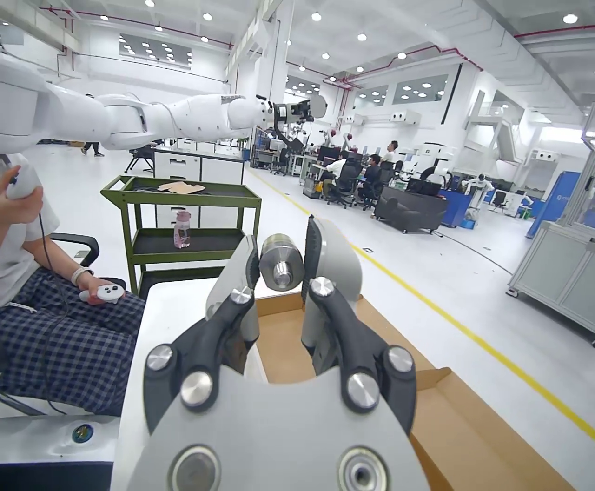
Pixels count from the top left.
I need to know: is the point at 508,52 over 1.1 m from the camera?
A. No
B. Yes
B
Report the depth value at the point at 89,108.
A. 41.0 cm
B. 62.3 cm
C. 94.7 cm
A
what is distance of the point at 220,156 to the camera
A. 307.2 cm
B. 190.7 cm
B
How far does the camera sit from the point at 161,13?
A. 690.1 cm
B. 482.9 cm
B
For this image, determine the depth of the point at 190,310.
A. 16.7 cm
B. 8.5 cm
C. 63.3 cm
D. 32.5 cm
C
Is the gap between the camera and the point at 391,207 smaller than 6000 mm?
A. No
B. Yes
B
